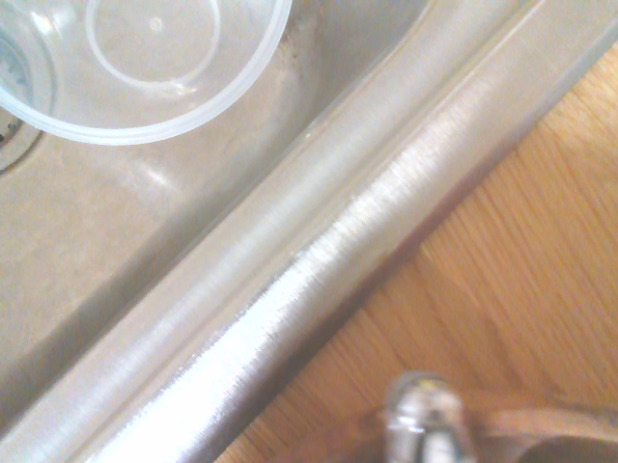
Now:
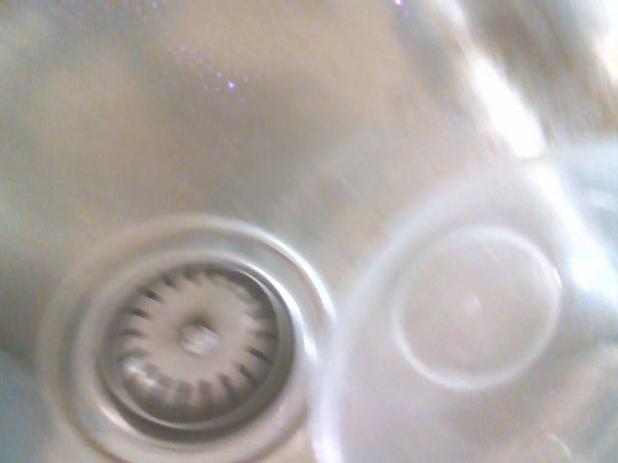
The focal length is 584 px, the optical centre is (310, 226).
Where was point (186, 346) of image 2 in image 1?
out of view
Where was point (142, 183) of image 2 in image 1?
out of view
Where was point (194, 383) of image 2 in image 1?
out of view
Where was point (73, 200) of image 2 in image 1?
out of view
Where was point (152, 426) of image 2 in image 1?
out of view
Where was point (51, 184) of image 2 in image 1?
out of view
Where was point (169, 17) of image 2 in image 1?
out of view
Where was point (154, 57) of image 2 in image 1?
out of view
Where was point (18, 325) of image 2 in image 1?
out of view
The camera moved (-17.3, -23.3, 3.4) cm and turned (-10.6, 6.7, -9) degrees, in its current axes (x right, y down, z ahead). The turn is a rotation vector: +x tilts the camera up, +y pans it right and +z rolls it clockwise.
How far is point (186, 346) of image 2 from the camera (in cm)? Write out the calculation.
Match in image 1: out of view, so can't triangulate
Depth ≈ 26.4 cm
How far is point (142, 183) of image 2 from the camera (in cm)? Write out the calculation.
Match in image 1: out of view, so can't triangulate
Depth ≈ 24.8 cm
